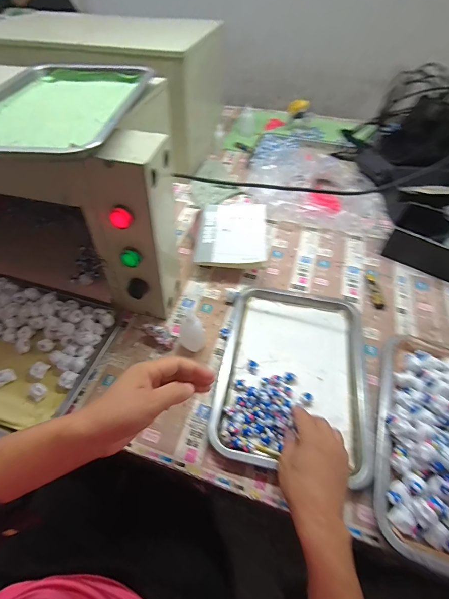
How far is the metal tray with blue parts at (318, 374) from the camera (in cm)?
49.6
